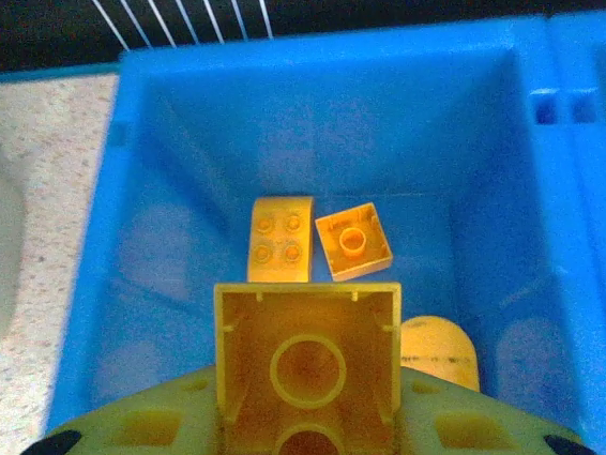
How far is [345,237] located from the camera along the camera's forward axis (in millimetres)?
221

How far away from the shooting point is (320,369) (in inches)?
3.48

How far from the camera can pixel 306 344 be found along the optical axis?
3.51 inches

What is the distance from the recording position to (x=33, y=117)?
1.009 feet

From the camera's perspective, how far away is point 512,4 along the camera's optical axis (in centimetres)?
28.1

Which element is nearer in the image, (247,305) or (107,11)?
(247,305)

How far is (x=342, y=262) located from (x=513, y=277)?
0.308 ft

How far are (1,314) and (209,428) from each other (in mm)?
244

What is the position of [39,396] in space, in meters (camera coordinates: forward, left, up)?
(0.233, 0.150, -0.096)

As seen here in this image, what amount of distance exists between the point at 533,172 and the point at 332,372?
87 mm

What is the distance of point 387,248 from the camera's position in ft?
0.69

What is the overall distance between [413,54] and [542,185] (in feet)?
0.20

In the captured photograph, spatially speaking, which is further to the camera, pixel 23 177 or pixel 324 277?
pixel 23 177

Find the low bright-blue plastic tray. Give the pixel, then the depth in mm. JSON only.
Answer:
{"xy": [315, 99], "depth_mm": 165}

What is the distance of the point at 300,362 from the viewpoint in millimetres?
90

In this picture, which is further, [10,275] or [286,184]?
[10,275]

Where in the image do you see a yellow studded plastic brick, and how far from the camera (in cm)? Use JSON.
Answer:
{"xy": [308, 355], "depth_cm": 9.0}

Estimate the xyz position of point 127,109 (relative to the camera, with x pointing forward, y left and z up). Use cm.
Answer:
(15.1, 6.3, 4.3)

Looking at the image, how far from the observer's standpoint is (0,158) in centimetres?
29.8
